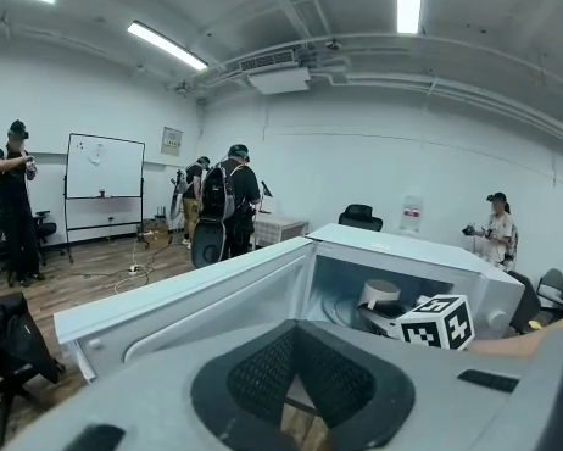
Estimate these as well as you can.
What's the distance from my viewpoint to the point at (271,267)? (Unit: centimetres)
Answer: 24
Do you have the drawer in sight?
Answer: No.
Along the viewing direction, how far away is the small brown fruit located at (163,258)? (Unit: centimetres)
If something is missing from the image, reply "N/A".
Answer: N/A
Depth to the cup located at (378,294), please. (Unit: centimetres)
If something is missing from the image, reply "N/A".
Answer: 32
